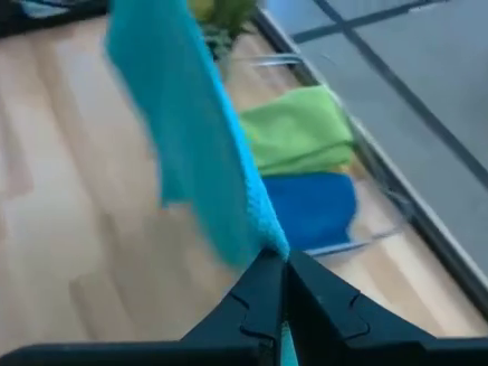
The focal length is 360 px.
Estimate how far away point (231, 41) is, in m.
0.534
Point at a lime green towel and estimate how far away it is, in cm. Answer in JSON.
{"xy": [296, 128], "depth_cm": 44.0}
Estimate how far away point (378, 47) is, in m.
2.059
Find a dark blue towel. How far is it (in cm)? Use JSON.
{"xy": [314, 199], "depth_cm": 44.5}
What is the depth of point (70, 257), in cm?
41.1
